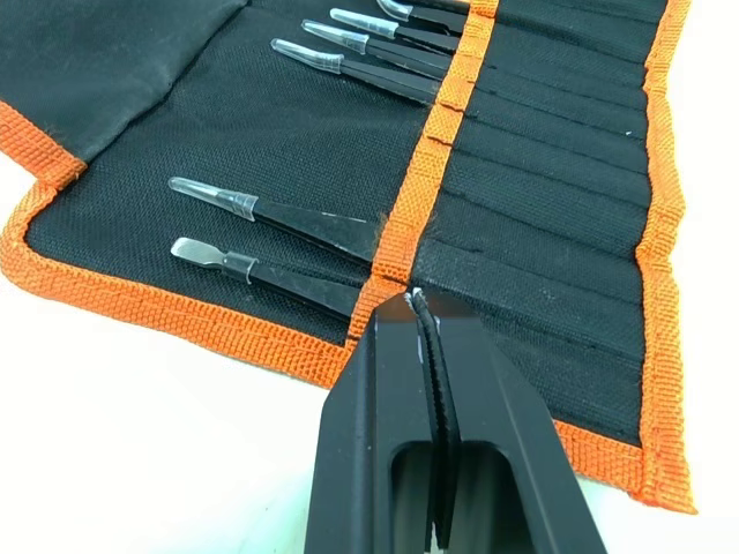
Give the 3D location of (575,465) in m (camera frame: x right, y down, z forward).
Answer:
(0.040, 0.038, 0.089)

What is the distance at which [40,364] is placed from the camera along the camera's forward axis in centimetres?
9.6

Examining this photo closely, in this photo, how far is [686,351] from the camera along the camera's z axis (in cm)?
10.2

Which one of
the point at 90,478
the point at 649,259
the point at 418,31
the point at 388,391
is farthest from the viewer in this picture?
the point at 418,31

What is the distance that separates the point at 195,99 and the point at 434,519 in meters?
0.125

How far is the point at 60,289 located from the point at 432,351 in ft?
0.276

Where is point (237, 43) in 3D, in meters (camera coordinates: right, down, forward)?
(-0.043, -0.073, 0.143)

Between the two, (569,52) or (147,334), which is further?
(569,52)

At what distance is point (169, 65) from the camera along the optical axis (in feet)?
0.439

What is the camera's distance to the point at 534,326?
0.334ft

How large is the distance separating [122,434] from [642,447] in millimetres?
106

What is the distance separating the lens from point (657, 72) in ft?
0.491

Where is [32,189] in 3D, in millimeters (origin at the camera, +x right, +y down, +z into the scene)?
(-83, -21, 109)

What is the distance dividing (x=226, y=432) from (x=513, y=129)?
11.3 centimetres

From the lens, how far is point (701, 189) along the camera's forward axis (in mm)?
124

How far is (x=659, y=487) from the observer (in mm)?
87

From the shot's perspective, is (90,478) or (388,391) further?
(90,478)

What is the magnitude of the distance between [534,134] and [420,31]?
0.169 ft

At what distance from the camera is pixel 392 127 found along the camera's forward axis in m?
0.130

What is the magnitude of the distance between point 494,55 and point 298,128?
7.3 cm

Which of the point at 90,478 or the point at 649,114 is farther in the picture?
the point at 649,114

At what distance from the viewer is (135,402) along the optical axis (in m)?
0.095

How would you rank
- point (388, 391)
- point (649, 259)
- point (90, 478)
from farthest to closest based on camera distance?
point (649, 259) > point (90, 478) > point (388, 391)
